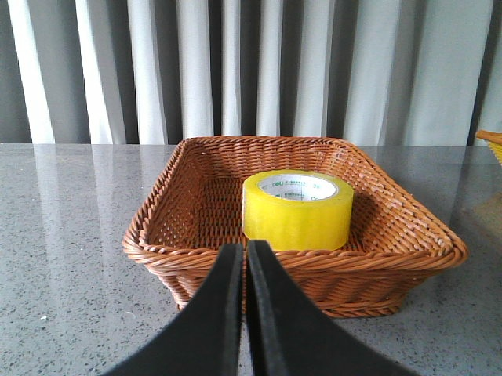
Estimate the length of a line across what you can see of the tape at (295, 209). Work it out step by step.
Real span ≈ 10.4 cm
Edges: (242, 210), (351, 210)
Span in pixels = 351 - 242 = 109 px
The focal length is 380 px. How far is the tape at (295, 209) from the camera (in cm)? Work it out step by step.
Distance = focal length · real span / span in pixels = 380 · 10.4 / 109 = 36.3 cm
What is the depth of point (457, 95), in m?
0.755
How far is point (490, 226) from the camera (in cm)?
44.4
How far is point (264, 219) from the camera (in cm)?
35.5
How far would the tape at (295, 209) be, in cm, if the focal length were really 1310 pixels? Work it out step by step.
Distance = focal length · real span / span in pixels = 1310 · 10.4 / 109 = 125.0 cm
